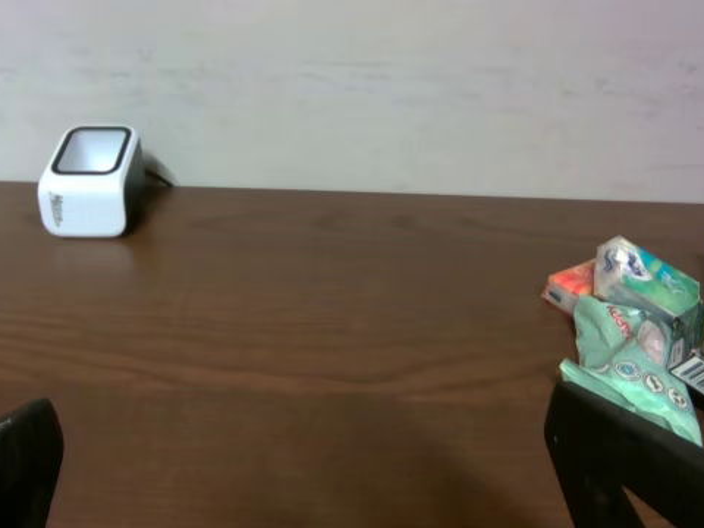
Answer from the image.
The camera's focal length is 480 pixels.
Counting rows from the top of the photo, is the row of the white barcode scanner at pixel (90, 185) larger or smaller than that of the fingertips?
Smaller
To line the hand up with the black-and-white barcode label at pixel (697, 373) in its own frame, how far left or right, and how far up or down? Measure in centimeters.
Right 23.8 cm, down 10.4 cm
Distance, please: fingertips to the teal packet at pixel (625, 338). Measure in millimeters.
310 mm
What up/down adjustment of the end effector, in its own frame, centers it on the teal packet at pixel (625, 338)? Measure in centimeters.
Down 10.4 cm
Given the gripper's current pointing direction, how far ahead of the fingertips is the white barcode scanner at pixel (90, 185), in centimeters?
38.4 cm
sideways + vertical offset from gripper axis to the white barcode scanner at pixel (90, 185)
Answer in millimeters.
Left 203 mm, down 54 mm
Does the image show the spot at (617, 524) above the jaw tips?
No
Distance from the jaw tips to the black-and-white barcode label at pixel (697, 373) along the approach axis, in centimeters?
15.6 cm
